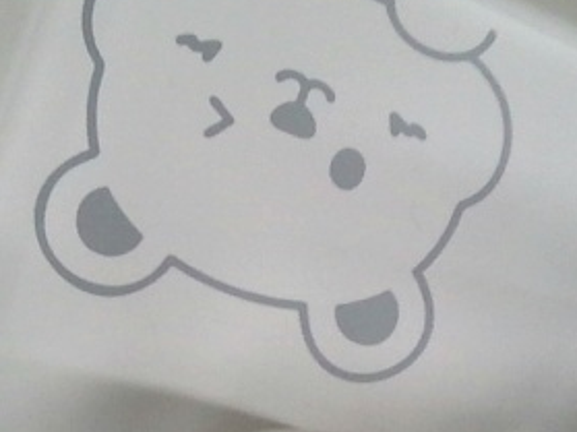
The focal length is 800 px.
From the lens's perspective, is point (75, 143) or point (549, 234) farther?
point (549, 234)

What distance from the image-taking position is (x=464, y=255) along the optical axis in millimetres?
192

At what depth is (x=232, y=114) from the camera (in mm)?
184

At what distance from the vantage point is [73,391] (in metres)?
0.17

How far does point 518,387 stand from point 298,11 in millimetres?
103

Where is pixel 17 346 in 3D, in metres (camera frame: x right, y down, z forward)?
(-0.058, 0.028, 0.169)

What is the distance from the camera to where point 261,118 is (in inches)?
7.30

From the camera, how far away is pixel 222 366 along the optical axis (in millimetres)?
177

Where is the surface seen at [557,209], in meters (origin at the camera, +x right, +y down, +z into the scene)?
(0.065, -0.001, 0.198)

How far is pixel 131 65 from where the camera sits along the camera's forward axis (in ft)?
0.59

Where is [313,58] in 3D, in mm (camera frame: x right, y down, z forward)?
(6, -36, 189)

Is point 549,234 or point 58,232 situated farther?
point 549,234

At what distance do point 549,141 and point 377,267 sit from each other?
0.175 ft

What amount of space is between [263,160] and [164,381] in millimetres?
55

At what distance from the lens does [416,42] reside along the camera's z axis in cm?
19.5

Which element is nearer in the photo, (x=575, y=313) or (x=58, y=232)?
(x=58, y=232)

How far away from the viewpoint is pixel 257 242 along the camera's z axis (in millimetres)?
182

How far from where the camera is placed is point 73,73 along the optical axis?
7.00 inches

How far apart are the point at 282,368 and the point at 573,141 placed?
9.1 cm

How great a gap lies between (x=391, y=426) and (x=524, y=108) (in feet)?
0.27

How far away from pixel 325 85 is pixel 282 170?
0.02 m
